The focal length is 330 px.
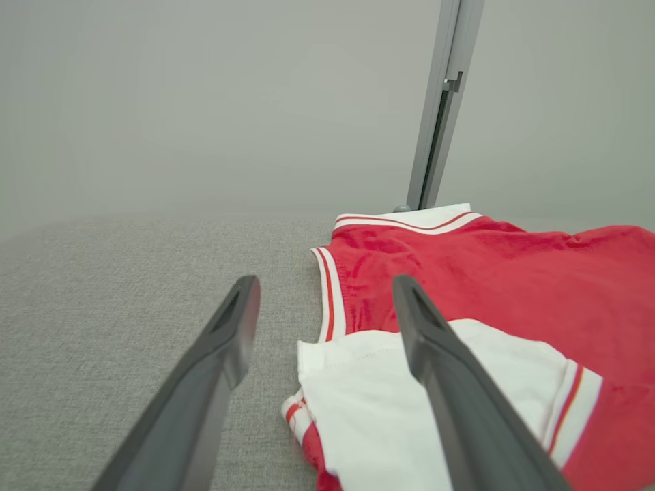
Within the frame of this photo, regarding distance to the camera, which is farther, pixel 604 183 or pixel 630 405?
pixel 604 183

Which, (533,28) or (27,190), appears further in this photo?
(27,190)

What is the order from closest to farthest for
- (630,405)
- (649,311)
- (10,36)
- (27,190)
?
1. (630,405)
2. (649,311)
3. (10,36)
4. (27,190)

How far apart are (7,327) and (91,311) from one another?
0.181 feet

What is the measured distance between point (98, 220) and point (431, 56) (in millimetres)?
591

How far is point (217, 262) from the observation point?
0.293 m

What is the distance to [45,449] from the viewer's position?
0.153 metres

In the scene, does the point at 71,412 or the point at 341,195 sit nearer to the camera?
the point at 71,412

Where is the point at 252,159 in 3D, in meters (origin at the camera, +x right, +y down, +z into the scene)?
(-0.149, -0.175, 0.691)

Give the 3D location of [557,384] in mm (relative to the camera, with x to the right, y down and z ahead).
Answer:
(116, 70, 158)

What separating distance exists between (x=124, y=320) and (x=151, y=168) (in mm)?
556

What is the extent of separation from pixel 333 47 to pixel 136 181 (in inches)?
18.76

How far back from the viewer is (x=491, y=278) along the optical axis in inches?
10.57

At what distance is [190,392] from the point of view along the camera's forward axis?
6.6 cm

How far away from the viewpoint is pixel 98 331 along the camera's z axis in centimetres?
21.9

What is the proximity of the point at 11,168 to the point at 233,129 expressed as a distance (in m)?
0.478

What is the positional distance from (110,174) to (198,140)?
20.7 cm

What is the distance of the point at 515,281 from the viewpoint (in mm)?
267

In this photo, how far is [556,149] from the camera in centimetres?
67.8

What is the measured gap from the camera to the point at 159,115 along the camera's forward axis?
0.644 meters

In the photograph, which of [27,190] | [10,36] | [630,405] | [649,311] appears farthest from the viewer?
[27,190]

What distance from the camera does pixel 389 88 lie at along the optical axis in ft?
2.060

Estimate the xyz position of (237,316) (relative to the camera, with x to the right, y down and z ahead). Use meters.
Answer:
(-0.023, 0.018, 0.086)
